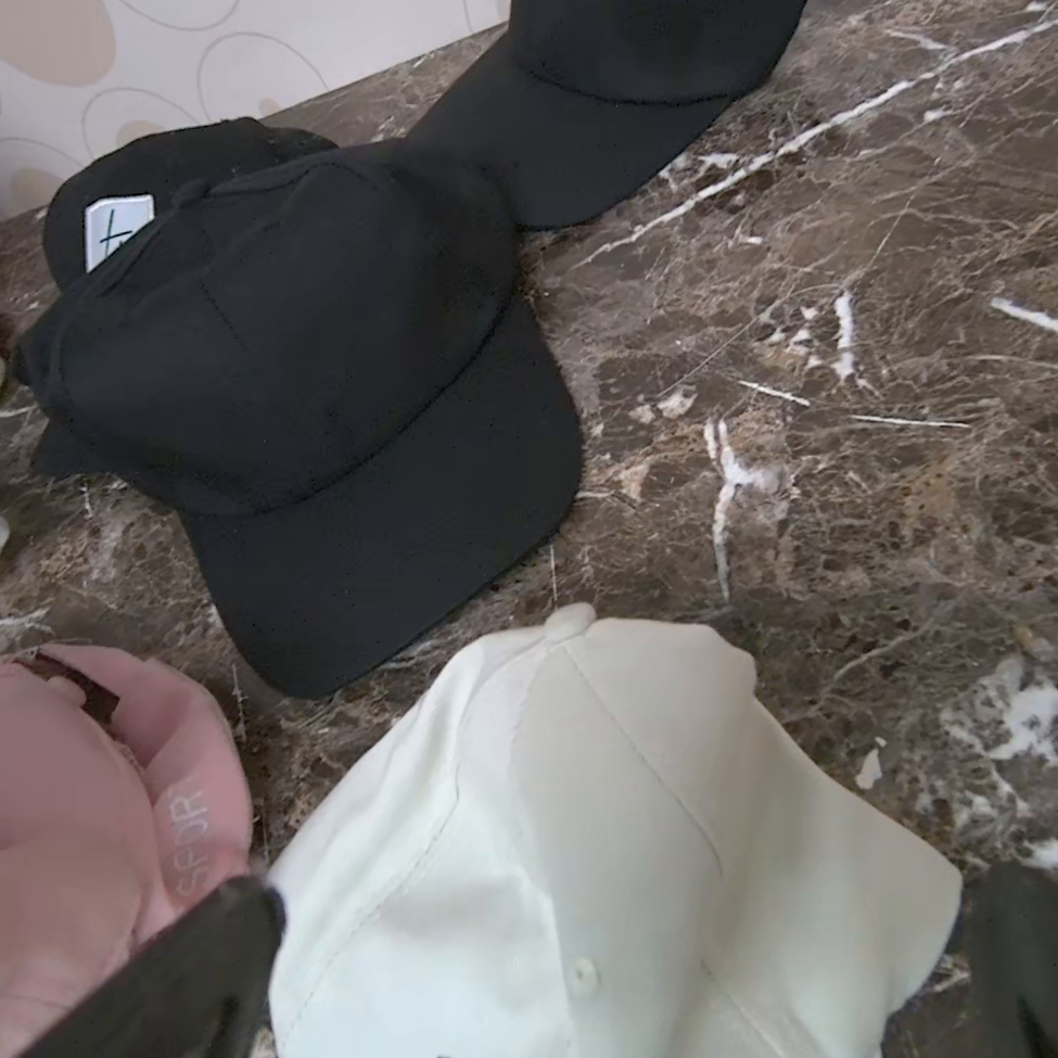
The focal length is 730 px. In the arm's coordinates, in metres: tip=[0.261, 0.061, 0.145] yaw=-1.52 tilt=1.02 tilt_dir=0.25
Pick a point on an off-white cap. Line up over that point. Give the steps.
Off-white cap: at (615, 933)
Going straight down, the gripper lands at: (757, 929)
Error right in the image ≈ -0.025 m
Error up in the image ≈ -0.001 m
Image right, in the arm's axes = (cos(yaw), sin(yaw)) = (cos(-1.52), sin(-1.52)) = (0.051, -0.999)
Image up, in the arm's axes = (-sin(yaw), cos(yaw)) = (0.999, 0.051)
Move = error right * image right + error up * image up = -0.025 * (0.051, -0.999) + (-0.001) * (0.999, 0.051) = (-0.002, 0.025) m
Goal = tip + move = (0.261, 0.061) + (-0.002, 0.025) = (0.259, 0.086) m
Distance to move = sqrt((-0.002)^2 + 0.025^2) = 0.025 m
Lined up to begin with (within 0.02 m)? 0.025 >= 0.02, so no
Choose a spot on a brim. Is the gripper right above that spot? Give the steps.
Brim: at (333, 575)
Going straight down, the gripper lands at: (757, 929)
Error right in the image ≈ -0.162 m
Error up in the image ≈ 0.114 m
Image right, in the arm's axes = (cos(yaw), sin(yaw)) = (cos(-1.52), sin(-1.52)) = (0.051, -0.999)
Image up, in the arm's axes = (-sin(yaw), cos(yaw)) = (0.999, 0.051)
Move = error right * image right + error up * image up = -0.162 * (0.051, -0.999) + 0.114 * (0.999, 0.051) = (0.106, 0.168) m
Goal = tip + move = (0.261, 0.061) + (0.106, 0.168) = (0.367, 0.229) m
Distance to move = sqrt(0.106^2 + 0.168^2) = 0.199 m
Lined up (within 0.02 m)? 0.199 >= 0.02, so no
